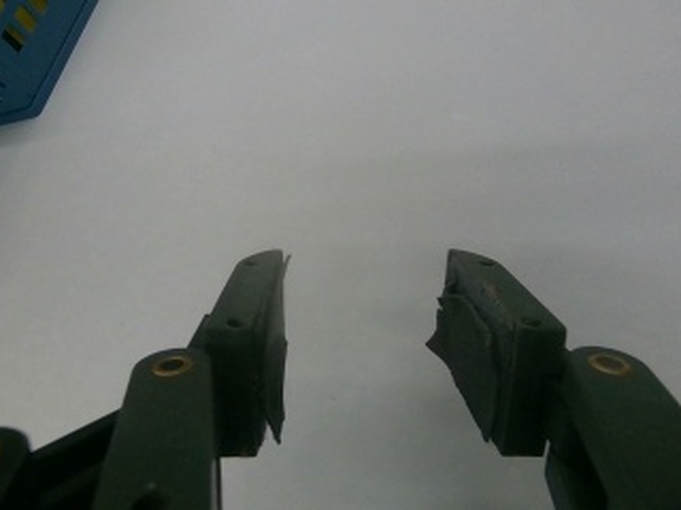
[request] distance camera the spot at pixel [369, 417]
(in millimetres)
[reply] 131mm
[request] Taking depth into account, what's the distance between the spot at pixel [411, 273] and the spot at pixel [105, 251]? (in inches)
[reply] 5.2in
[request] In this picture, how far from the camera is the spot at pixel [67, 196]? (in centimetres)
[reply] 22.0cm
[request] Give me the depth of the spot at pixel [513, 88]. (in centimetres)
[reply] 17.0cm
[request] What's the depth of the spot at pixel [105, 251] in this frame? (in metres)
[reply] 0.194m
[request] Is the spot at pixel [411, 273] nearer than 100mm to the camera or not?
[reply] No
